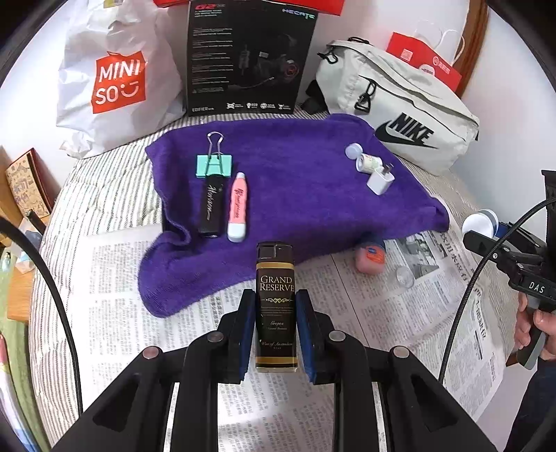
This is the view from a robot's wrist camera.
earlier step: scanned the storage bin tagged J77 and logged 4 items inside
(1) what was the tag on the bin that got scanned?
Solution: it was J77
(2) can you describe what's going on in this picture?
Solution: a black gripper is in front of a table with a patterned cover, and a dark bottle stands between its jaws. a purple cloth is spread out with a few small items on it, and there are bags and a black box at the back. part of a person's hand shows at the right edge.
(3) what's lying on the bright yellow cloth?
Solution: the cloth is actually purple, and it has a pink tube, a green clip and some small white items on it.
(4) Need the camera-distance difference: the pink tube at (237, 208) minus the black Grand Reserve lighter at (276, 302).
Solution: Something like 8.6 centimeters.
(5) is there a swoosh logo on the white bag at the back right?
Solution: yes, a black one
(6) Along the viewing direction, how far away is the Nike bag at (399, 121)?
Solution: 29.8 centimeters from the camera.
(7) What is the depth separation between the black tube at (211, 206) and the point at (263, 155), the farther of the two?
Solution: 7.3 centimeters farther.
(8) Tell me which of the small orange Vaseline jar at (370, 257) and the green binder clip at (213, 165) is more distant from the lens.
Solution: The more distant is the green binder clip.
